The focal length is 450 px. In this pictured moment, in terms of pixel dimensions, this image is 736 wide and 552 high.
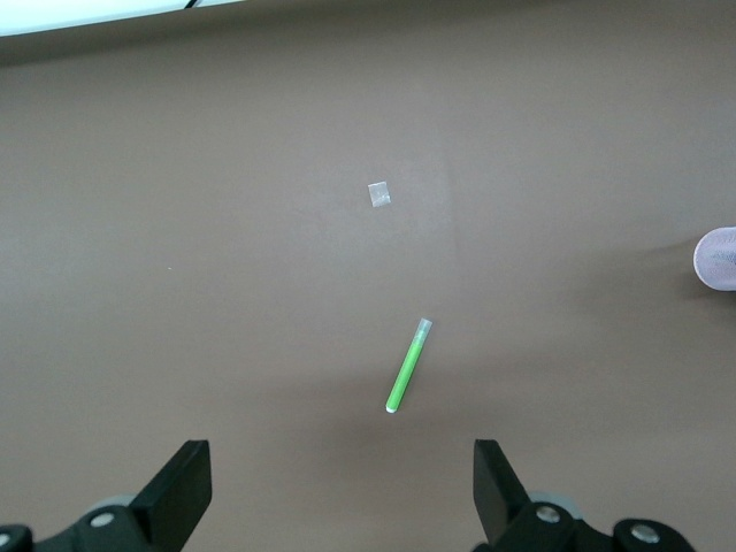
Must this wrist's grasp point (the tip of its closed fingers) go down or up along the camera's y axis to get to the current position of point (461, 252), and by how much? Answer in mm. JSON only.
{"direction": "up", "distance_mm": 100}

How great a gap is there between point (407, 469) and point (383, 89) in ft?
1.654

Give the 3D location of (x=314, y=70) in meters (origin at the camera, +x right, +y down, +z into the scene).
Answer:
(-0.075, -0.278, 0.585)

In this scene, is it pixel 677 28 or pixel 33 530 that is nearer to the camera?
pixel 677 28

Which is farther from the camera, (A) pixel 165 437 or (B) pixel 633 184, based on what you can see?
(A) pixel 165 437

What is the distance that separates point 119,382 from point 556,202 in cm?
63.6

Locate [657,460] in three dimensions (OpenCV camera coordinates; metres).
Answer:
(0.372, 0.234, 0.575)

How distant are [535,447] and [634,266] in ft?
0.882

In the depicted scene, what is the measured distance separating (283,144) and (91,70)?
285 millimetres

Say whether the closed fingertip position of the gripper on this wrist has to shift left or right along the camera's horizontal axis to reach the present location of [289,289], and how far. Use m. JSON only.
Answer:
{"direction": "left", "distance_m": 0.100}

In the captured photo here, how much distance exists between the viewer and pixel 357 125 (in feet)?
1.918

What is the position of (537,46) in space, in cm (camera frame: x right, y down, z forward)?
(21.4, -30.2, 56.9)

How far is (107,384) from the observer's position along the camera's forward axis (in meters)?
0.613

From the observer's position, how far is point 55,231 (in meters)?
0.611

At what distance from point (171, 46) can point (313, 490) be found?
24.74 inches

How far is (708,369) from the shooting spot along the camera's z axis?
0.569 metres

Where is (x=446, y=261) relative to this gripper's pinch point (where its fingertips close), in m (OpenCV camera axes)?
(0.109, -0.088, 0.419)

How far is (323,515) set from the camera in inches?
23.65

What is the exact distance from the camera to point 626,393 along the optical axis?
22.64 inches

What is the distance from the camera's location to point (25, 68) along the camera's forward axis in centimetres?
60.6

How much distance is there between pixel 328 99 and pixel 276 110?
71mm

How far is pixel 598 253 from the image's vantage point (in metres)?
0.573

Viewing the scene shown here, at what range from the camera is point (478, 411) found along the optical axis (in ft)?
1.922

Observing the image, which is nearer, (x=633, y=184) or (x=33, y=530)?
(x=633, y=184)

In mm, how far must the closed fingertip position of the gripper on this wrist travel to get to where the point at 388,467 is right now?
470
